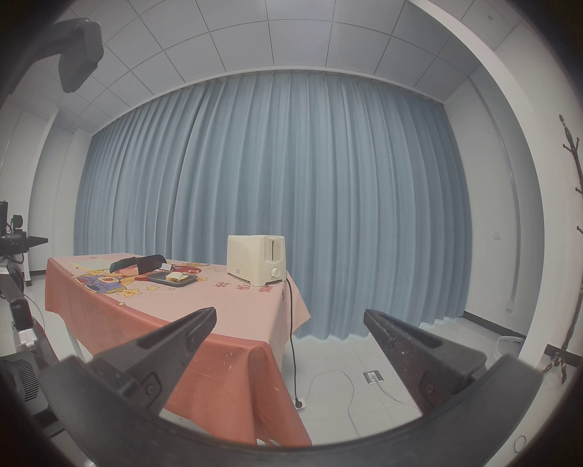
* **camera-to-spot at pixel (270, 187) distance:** 1.31 m
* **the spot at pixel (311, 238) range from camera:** 1.29 m
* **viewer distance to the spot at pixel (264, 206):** 1.29 m
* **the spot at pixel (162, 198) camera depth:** 1.31 m
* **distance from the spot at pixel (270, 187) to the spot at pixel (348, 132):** 0.90 m
